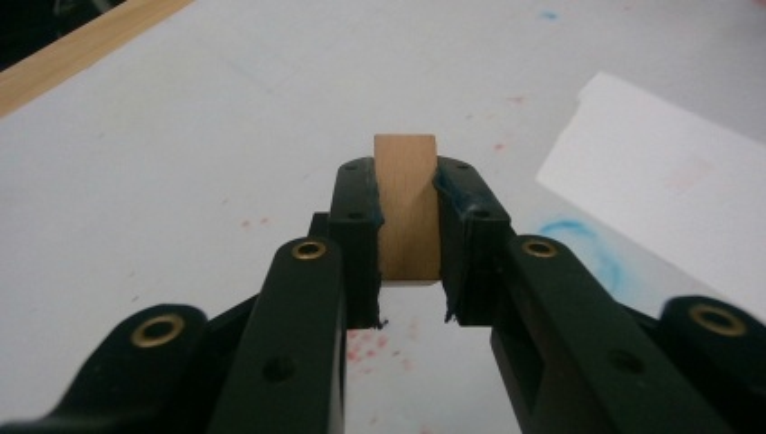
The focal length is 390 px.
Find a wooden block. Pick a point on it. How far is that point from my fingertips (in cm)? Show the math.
Where the fingertips would meet: pixel (400, 200), depth: about 10.8 cm
Wooden block: pixel (405, 152), depth: about 10.4 cm
Forward = object depth - fingertip depth = 10.4 - 10.8 = -0.4 cm
Right of the fingertips: about 0.1 cm
Down from the fingertips: about -1.2 cm
Straight-line distance = sqrt(forward^2 + right^2 + down^2) = sqrt((-0.4)^2 + 0.1^2 + (-1.2)^2) = 1.3 cm
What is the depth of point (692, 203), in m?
0.222
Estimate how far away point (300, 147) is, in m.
0.267
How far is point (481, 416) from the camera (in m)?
0.181
